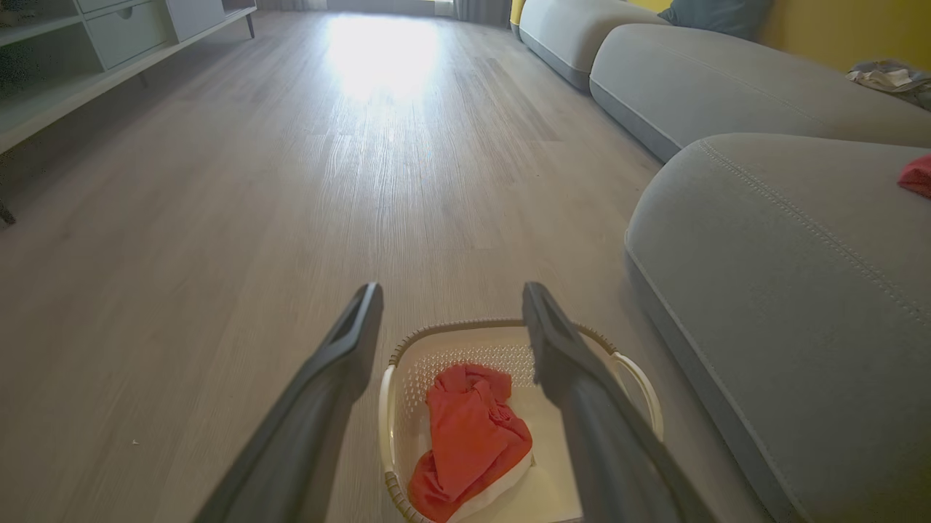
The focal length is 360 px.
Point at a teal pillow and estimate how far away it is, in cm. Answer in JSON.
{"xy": [713, 19], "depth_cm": 132.0}
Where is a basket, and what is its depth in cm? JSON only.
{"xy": [486, 342], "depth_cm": 48.8}
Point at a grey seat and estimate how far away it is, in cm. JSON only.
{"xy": [777, 248], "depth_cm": 40.2}
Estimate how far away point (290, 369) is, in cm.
55.0
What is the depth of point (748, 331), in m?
0.425
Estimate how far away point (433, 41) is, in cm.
216.6
